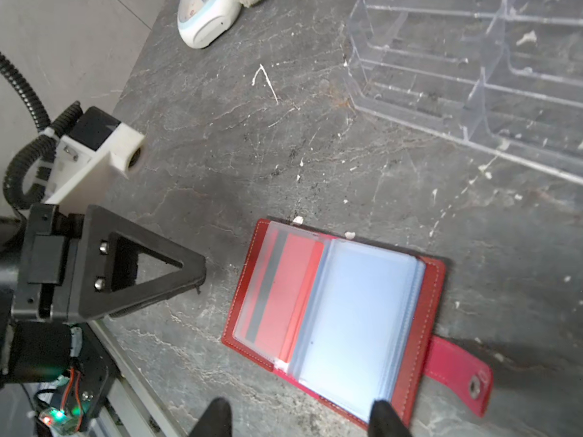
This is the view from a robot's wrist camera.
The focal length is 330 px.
range to the spot at x=349, y=183 ... 10.2 inches
the spot at x=243, y=32 depth estimate ... 16.5 inches
the spot at x=111, y=266 camera depth ... 8.6 inches
Euclidean the spot at x=111, y=266–the spot at x=20, y=419 ... 15.7 inches
depth to the spot at x=253, y=295 ... 10.7 inches
farthest of the spot at x=269, y=83 and the spot at x=20, y=419 ... the spot at x=20, y=419
range to the spot at x=188, y=281 ... 9.2 inches
the spot at x=349, y=183 to the spot at x=253, y=295 dist ... 4.5 inches
